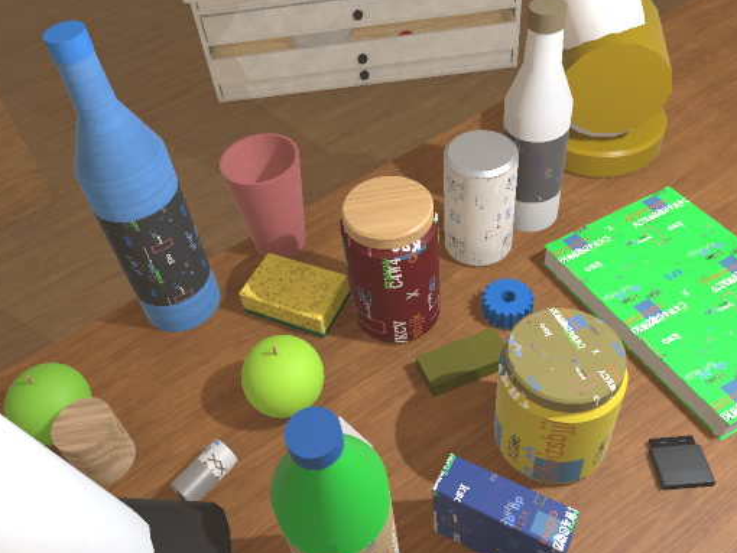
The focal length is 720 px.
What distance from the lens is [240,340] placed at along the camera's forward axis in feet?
2.224

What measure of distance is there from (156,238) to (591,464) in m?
0.389

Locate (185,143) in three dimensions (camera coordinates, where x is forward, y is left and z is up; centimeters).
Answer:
(198.6, 51.4, 37.4)

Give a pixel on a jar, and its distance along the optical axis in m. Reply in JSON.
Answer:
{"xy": [558, 394], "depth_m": 0.477}

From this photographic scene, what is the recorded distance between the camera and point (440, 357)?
624mm

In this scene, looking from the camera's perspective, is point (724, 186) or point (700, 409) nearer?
point (700, 409)

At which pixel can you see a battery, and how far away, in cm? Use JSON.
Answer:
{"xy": [204, 472], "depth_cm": 56.3}

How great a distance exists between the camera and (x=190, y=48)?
2.331 meters

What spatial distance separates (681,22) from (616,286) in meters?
0.507

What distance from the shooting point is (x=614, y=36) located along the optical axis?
678 millimetres

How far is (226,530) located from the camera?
442 millimetres

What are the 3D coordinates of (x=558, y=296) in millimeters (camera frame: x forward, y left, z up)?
(679, -177, -19)

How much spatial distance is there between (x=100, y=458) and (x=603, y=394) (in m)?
0.382

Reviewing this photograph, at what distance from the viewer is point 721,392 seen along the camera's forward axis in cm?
57.2

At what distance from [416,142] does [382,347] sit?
4.296 ft

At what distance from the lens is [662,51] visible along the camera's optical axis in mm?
687

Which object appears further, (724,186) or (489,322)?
(724,186)

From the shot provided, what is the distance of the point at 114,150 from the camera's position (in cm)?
54.1

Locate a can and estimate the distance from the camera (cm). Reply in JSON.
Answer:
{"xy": [480, 197], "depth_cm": 63.8}

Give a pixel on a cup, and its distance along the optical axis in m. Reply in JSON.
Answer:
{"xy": [268, 199], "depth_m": 0.668}
